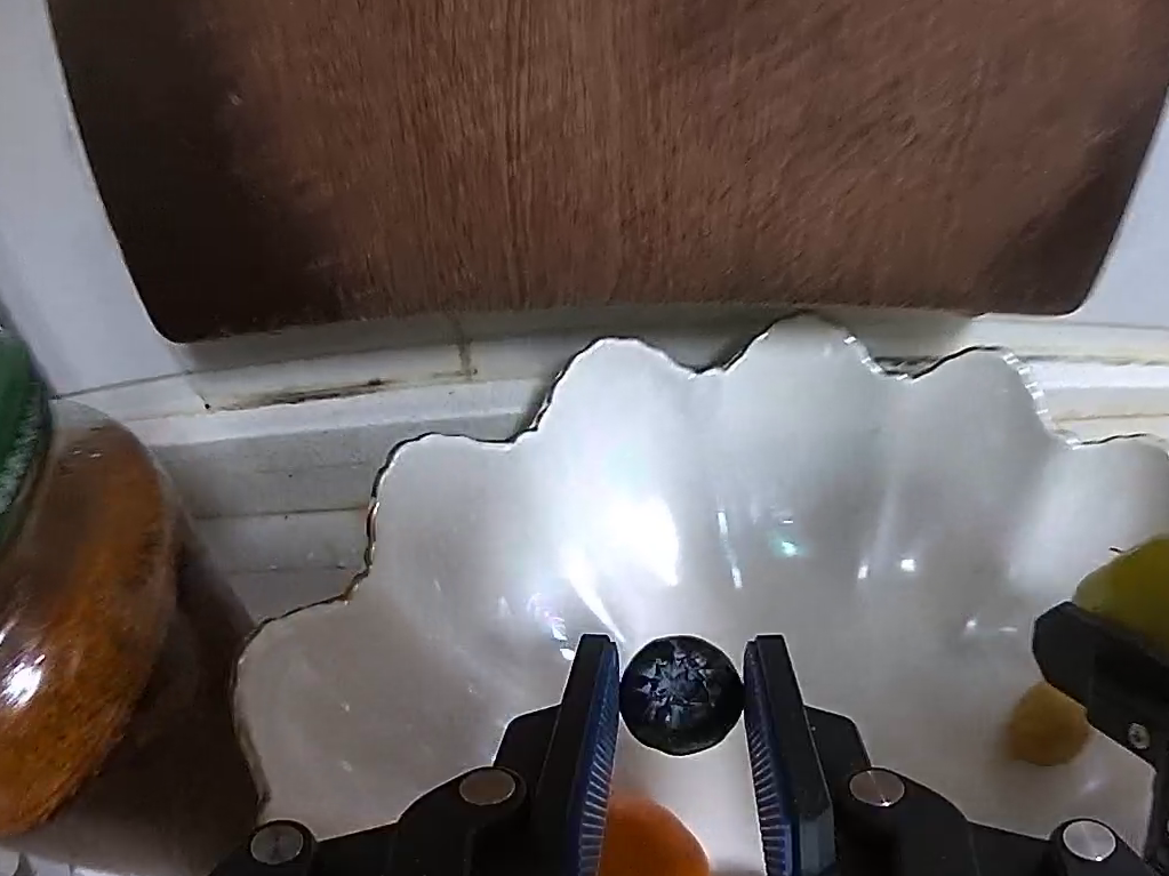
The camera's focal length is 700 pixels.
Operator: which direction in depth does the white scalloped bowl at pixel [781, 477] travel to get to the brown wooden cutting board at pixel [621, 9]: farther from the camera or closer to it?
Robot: closer
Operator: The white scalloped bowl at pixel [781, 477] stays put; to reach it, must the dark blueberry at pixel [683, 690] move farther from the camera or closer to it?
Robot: farther
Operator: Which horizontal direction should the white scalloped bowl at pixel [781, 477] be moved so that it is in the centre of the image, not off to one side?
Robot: left
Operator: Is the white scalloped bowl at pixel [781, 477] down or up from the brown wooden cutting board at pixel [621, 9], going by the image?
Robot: down
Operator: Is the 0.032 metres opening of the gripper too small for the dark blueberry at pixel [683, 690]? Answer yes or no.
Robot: no
